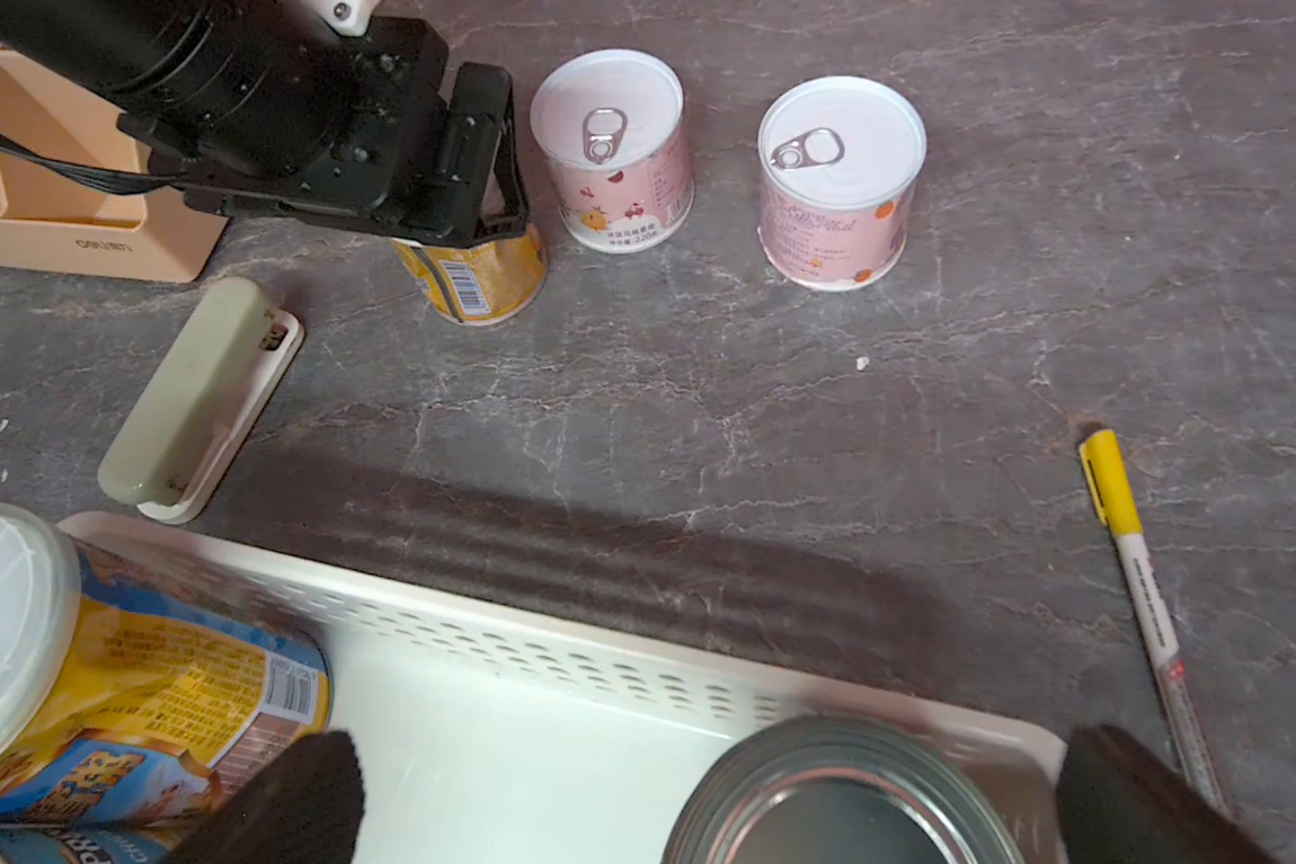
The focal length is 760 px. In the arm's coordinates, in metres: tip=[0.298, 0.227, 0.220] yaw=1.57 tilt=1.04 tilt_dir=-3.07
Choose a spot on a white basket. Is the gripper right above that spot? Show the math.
White basket: pixel (541, 736)
Spot straight below the gripper: (746, 819)
Gap right in the picture ≈ -0.084 m
Gap up in the picture ≈ 0.030 m
Picture right, in the arm's axes = (cos(yaw), sin(yaw)) = (cos(1.57), sin(1.57)) = (0.001, 1.000)
Picture up, in the arm's axes = (-sin(yaw), cos(yaw)) = (-1.000, 0.001)
Move = gap right · picture right + gap up · picture up = -0.084 · (0.001, 1.000) + 0.030 · (-1.000, 0.001) = (-0.030, -0.084) m
Target = tip + move = (0.298, 0.227) + (-0.030, -0.084) = (0.268, 0.143) m
Distance to move = √((-0.030)² + (-0.084)²) = 0.089 m
Lined up (within 0.02 m)? 0.089 ≥ 0.02, so no
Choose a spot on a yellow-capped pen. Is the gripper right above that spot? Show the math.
Yellow-capped pen: pixel (1104, 454)
Spot straight below the gripper: (746, 819)
Gap right in the picture ≈ 0.147 m
Gap up in the picture ≈ 0.128 m
Picture right, in the arm's axes = (cos(yaw), sin(yaw)) = (cos(1.57), sin(1.57)) = (0.001, 1.000)
Picture up, in the arm's axes = (-sin(yaw), cos(yaw)) = (-1.000, 0.001)
Move = gap right · picture right + gap up · picture up = 0.147 · (0.001, 1.000) + 0.128 · (-1.000, 0.001) = (-0.128, 0.147) m
Target = tip + move = (0.298, 0.227) + (-0.128, 0.147) = (0.170, 0.374) m
Distance to move = √((-0.128)² + 0.147²) = 0.195 m
Lined up (within 0.02 m)? 0.195 ≥ 0.02, so no
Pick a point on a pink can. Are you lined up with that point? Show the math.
Pink can: pixel (841, 144)
Spot straight below the gripper: (746, 819)
Gap right in the picture ≈ 0.047 m
Gap up in the picture ≈ 0.251 m
Picture right, in the arm's axes = (cos(yaw), sin(yaw)) = (cos(1.57), sin(1.57)) = (0.001, 1.000)
Picture up, in the arm's axes = (-sin(yaw), cos(yaw)) = (-1.000, 0.001)
Move = gap right · picture right + gap up · picture up = 0.047 · (0.001, 1.000) + 0.251 · (-1.000, 0.001) = (-0.251, 0.047) m
Target = tip + move = (0.298, 0.227) + (-0.251, 0.047) = (0.047, 0.274) m
Distance to move = √((-0.251)² + 0.047²) = 0.255 m
Lined up (within 0.02 m)? 0.255 ≥ 0.02, so no
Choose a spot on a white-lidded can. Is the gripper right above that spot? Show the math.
White-lidded can: pixel (609, 107)
Spot straight below the gripper: (746, 819)
Gap right in the picture ≈ -0.063 m
Gap up in the picture ≈ 0.282 m
Picture right, in the arm's axes = (cos(yaw), sin(yaw)) = (cos(1.57), sin(1.57)) = (0.001, 1.000)
Picture up, in the arm's axes = (-sin(yaw), cos(yaw)) = (-1.000, 0.001)
Move = gap right · picture right + gap up · picture up = -0.063 · (0.001, 1.000) + 0.282 · (-1.000, 0.001) = (-0.282, -0.063) m
Target = tip + move = (0.298, 0.227) + (-0.282, -0.063) = (0.016, 0.164) m
Distance to move = √((-0.282)² + (-0.063)²) = 0.289 m
Lined up (within 0.02 m)? 0.289 ≥ 0.02, so no
